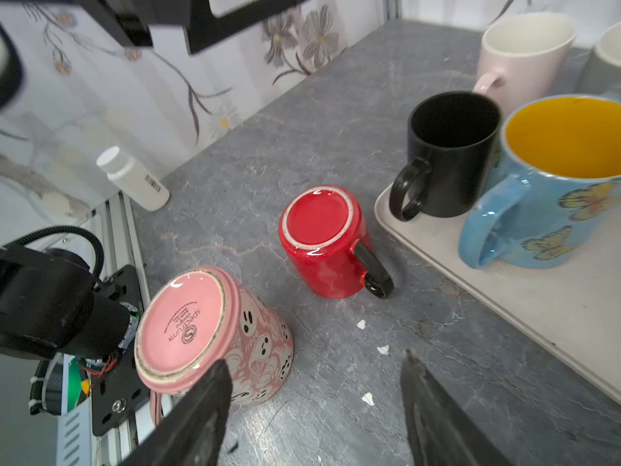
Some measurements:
Is point (131, 200) nearer the camera than point (3, 284), or is it the reverse? Answer in a sentence.
Point (3, 284) is nearer the lens.
In terms of depth, which comes first from the camera: point (609, 153) or point (15, 137)? Answer in a sentence.
Point (609, 153) is the nearer one.
Looking at this photo, is point (410, 186) or point (411, 423) farther from where the picture was taken? Answer in a sentence.
Point (410, 186) lies farther out.
depth of point (333, 351)
(in centimeters) Tell me briefly.
About 26.5 cm.
Measure the straight-line distance from point (410, 186) to point (333, 351). (in centimeters) Tell me briefly.
Straight line: 17.0 cm.
Please estimate how far point (3, 284) lies from point (411, 423). (in centimeters) Tell me briefly.
Straight line: 33.0 cm.
